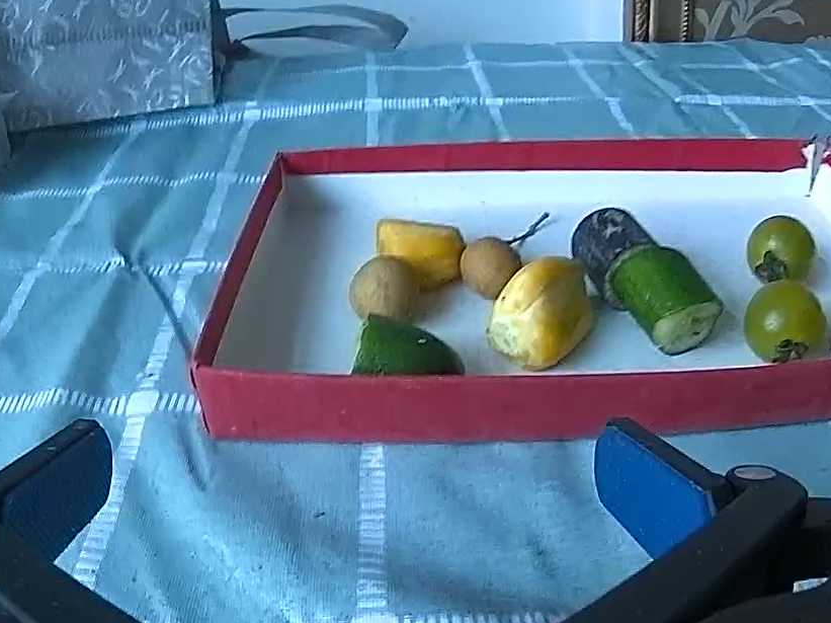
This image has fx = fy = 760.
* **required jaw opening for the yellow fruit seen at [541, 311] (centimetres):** 4.8
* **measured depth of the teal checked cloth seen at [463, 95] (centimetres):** 57.1
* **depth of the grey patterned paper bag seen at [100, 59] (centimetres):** 55.3
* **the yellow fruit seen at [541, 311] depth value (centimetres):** 27.6
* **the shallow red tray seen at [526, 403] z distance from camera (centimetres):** 24.1
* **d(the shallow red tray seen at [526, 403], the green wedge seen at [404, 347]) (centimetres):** 4.7
